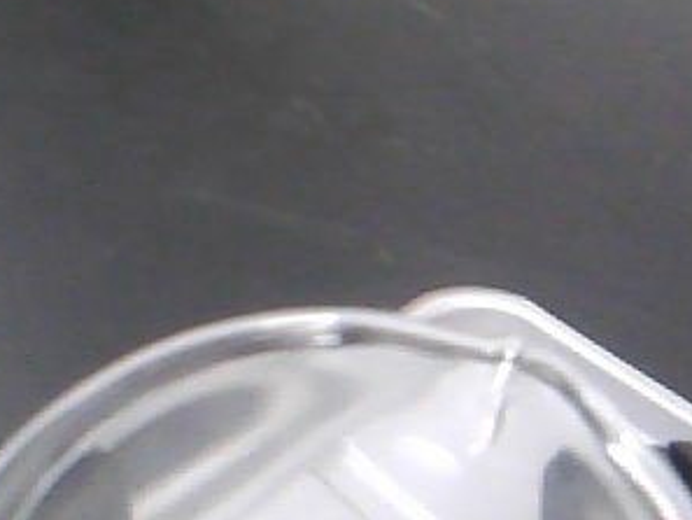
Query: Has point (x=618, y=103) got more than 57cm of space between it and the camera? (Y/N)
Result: N
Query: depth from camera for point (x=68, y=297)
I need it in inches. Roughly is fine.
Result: 11
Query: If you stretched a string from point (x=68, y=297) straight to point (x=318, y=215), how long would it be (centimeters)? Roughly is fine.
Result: 7
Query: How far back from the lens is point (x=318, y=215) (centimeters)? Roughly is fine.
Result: 29
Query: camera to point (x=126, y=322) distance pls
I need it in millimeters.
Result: 262
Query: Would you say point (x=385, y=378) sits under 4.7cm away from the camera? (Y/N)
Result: N
